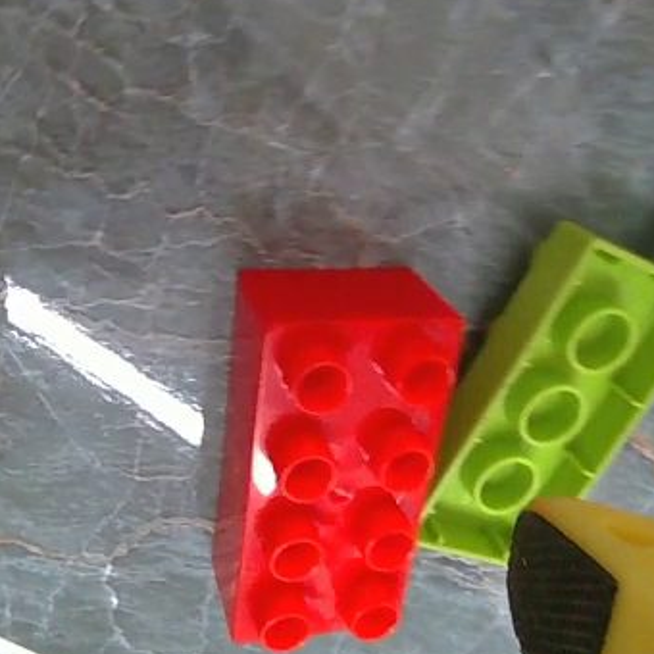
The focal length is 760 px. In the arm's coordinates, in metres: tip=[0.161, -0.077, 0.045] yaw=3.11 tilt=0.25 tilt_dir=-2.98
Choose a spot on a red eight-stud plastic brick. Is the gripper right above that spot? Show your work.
Red eight-stud plastic brick: at (335, 452)
Spot straight below the gripper: (186, 366)
Gap right in the image: about 0.020 m
Gap up in the image: about -0.007 m
Image right, in the arm's axes = (cos(yaw), sin(yaw)) = (cos(3.11), sin(3.11)) = (-1.000, 0.032)
Image up, in the arm's axes = (-sin(yaw), cos(yaw)) = (-0.032, -1.000)
Move = gap right * image right + gap up * image up = 0.020 * (-1.000, 0.032) + (-0.007) * (-0.032, -1.000) = (-0.020, 0.008) m
Goal = tip + move = (0.161, -0.077) + (-0.020, 0.008) = (0.141, -0.069) m
Length of the move = sqrt((-0.020)^2 + 0.008^2) = 0.022 m
Lined up (within 0.02 m)? 0.022 >= 0.02, so no
